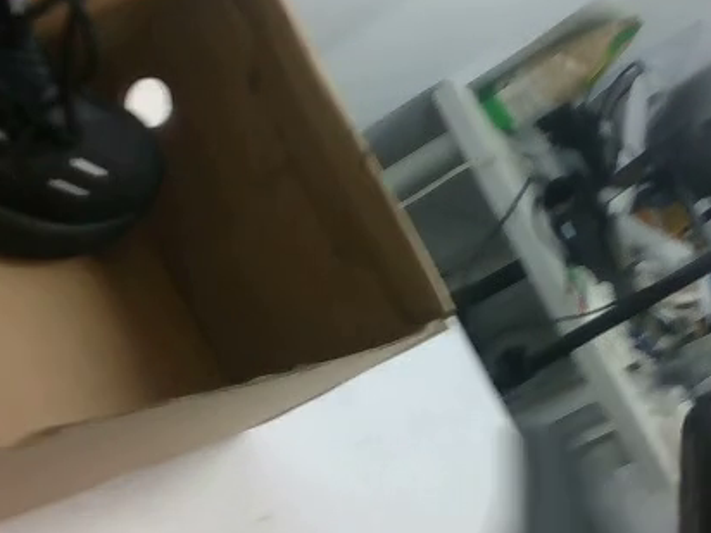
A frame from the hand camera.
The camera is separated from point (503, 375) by 1123mm.
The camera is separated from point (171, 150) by 538mm.
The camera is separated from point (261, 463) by 528mm.
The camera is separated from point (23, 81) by 368mm.
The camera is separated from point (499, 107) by 1428mm.
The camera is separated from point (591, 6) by 1347mm.
